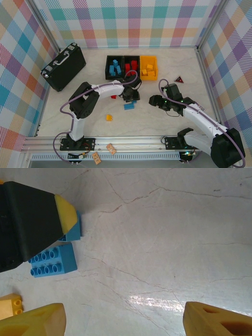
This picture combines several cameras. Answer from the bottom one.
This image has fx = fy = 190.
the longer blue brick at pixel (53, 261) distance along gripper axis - 0.12 meters
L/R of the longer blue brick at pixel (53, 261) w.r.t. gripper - Left
